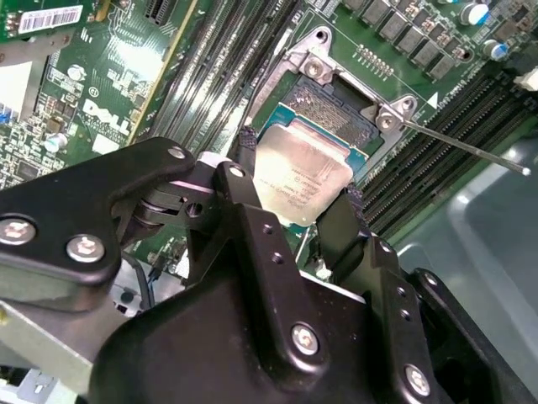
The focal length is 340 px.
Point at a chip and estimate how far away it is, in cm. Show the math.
Position in the image: (293, 184)
Edges: (255, 147), (337, 195)
Apparent size = √((337 - 255)² + (195 - 147)²) = 95 px
True size ≈ 4.2 cm
Distance = focal length × true size / apparent size = 340 × 4.2 / 95 = 15.0 cm
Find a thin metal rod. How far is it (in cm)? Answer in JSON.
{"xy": [471, 151], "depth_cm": 12.7}
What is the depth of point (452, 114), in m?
0.169
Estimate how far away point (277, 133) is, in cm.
13.4
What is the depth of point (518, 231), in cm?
15.7
